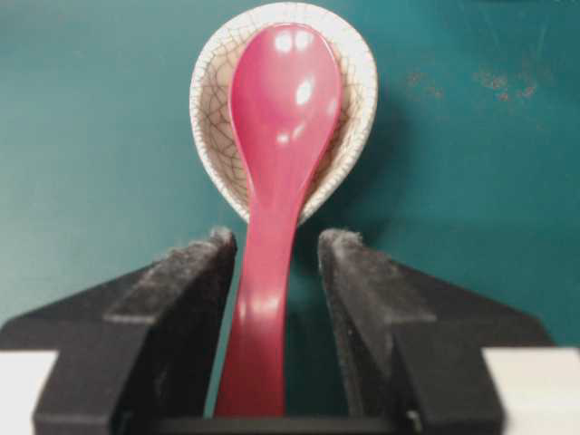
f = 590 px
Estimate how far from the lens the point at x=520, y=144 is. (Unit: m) Around 0.219 m.
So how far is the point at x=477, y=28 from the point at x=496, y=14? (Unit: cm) Around 1.2 cm.
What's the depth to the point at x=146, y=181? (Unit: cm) Around 21.9 cm.
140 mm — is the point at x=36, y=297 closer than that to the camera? No.
